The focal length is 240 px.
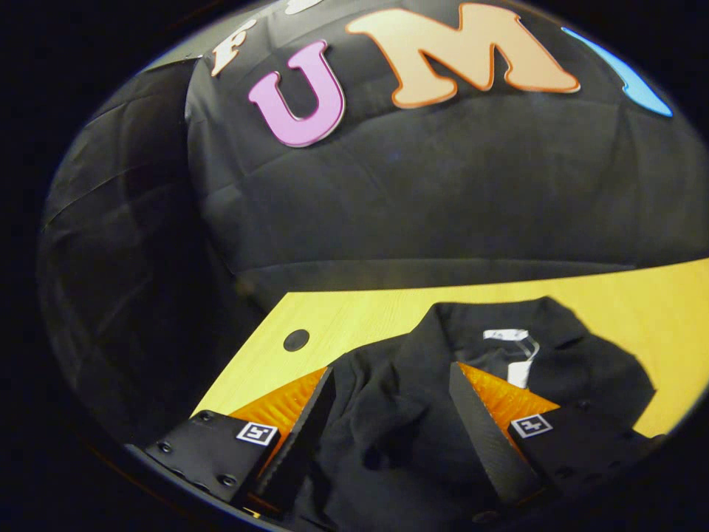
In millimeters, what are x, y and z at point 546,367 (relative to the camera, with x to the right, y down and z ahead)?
(183, 107, 160)

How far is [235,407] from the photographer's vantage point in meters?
0.28

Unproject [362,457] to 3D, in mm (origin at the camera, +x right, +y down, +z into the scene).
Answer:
(0, 192, 151)

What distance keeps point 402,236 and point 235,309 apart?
0.74 metres

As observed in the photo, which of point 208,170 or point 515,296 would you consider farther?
point 208,170

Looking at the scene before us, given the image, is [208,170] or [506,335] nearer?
[506,335]

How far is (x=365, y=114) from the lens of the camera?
39.0 cm

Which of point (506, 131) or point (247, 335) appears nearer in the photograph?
point (506, 131)

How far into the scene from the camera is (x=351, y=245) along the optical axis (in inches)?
23.85

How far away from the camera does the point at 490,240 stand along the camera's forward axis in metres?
0.42

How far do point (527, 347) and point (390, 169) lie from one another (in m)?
0.41

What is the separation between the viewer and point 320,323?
41.2 centimetres

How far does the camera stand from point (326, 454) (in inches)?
6.79

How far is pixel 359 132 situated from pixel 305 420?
20.01 inches

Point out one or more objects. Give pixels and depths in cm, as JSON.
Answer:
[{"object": "white neck label", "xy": [511, 334], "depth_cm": 23.1}]

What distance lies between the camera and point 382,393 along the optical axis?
8.82 inches

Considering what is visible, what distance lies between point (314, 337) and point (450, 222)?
34.9 cm

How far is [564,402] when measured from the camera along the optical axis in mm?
117
